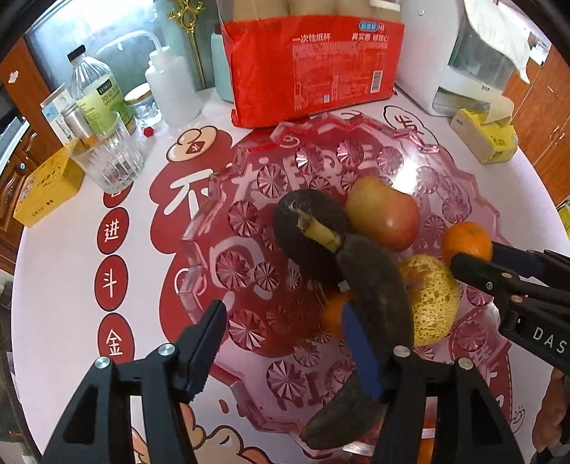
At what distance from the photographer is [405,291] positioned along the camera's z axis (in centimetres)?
13.1

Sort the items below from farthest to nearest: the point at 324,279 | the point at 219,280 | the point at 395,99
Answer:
the point at 395,99, the point at 324,279, the point at 219,280

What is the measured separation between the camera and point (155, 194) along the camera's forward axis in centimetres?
24.9

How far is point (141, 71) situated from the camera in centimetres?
27.7

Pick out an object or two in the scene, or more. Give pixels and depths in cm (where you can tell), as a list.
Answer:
- dark avocado (292, 241): 16.2 cm
- red apple (384, 216): 16.7 cm
- blackened banana (373, 295): 12.7 cm
- yellow pear (431, 299): 12.9 cm
- yellow box (47, 185)
- orange (333, 314): 16.1 cm

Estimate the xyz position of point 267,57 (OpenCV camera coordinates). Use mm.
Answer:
(-18, -190, 201)

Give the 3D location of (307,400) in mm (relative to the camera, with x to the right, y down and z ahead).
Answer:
(15, 106, 120)

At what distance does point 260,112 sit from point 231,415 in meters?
0.325

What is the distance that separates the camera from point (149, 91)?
26.4 centimetres

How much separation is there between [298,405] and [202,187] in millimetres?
232

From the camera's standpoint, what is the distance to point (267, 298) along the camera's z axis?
0.171m

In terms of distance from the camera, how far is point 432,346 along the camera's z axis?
0.171 metres

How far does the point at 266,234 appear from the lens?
0.195 meters

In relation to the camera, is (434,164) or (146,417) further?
(434,164)

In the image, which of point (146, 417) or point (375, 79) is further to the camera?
point (375, 79)

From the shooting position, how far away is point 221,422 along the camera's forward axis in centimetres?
14.4

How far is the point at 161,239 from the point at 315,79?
264 mm

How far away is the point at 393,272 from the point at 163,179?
0.886 ft
